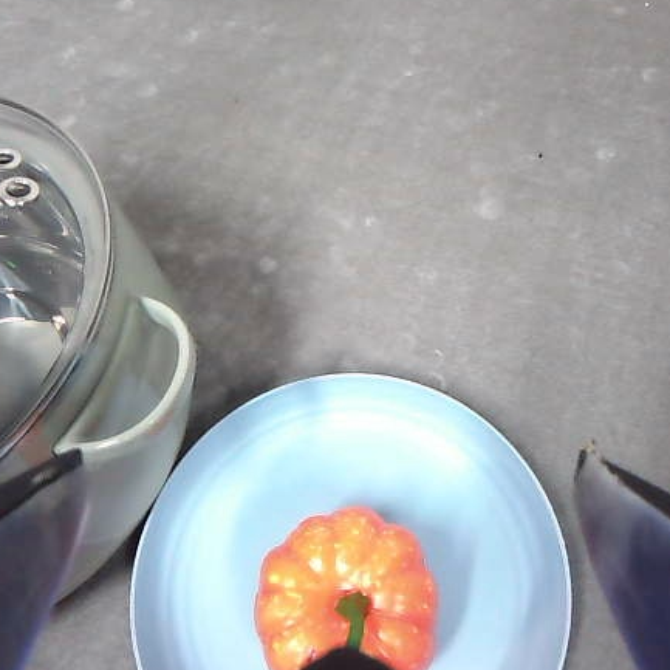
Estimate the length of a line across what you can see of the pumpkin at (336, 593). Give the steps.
True size: about 7.4 cm
Opposite edges: (257, 594), (436, 592)
Apparent size = sqrt((436 - 257)^2 + (594 - 592)^2) = 179 px
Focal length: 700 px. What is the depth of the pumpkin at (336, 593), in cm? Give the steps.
Depth = focal length * true size / apparent size = 700 * 7.4 / 179 = 28.9 cm
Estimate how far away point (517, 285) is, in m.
0.414
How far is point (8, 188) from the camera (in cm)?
34.2
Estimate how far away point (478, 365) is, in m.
0.391
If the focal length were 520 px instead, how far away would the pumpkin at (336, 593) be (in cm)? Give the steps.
Depth = focal length * true size / apparent size = 520 * 7.4 / 179 = 21.5 cm
